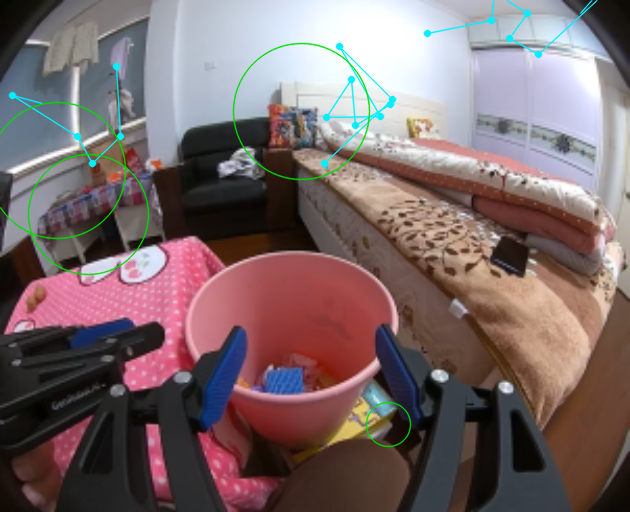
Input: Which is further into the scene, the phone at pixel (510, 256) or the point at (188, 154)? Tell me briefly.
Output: Farther: the point at (188, 154)
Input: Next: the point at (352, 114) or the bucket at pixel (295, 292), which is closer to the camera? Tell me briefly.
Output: I'd say the bucket at pixel (295, 292).
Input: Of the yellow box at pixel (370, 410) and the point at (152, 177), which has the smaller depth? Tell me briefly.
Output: The yellow box at pixel (370, 410) is closer to the camera.
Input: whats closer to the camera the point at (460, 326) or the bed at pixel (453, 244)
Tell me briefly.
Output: The point at (460, 326) is nearer the lens.
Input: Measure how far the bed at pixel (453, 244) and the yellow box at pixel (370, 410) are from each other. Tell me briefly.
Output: That's roughly 13.2 inches.
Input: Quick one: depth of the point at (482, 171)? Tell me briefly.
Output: The camera is 18.6 inches from the point at (482, 171).
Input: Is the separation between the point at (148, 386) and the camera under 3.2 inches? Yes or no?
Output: no
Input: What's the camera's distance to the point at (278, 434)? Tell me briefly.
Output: That's 9.2 inches.
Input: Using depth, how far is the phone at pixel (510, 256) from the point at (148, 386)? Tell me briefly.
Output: About 22.7 inches, straight-line.
